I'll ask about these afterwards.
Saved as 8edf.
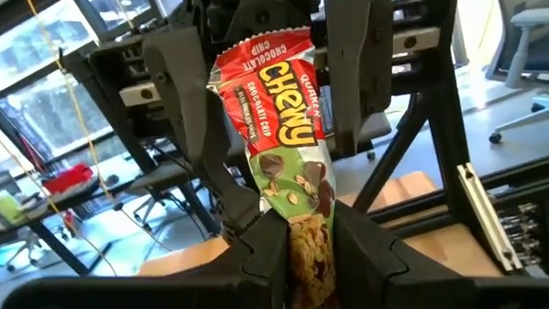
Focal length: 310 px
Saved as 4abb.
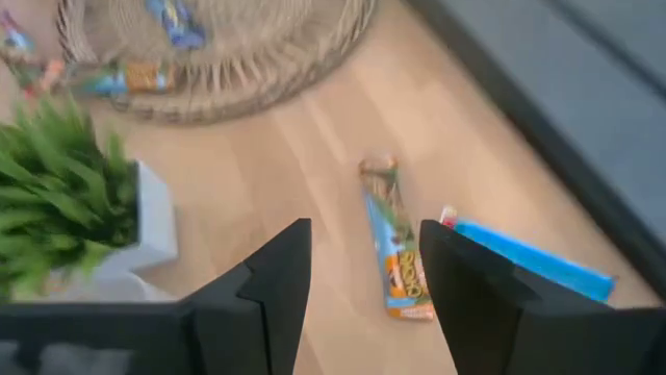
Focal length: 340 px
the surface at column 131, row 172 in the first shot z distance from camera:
6.3 feet
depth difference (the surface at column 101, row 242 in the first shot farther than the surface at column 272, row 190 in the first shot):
10.2 feet
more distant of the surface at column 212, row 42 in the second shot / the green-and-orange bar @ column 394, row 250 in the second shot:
the surface at column 212, row 42 in the second shot
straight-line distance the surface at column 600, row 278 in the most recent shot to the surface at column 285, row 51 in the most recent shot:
1.1 feet
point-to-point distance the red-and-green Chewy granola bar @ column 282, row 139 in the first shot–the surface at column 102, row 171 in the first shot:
8.2 feet
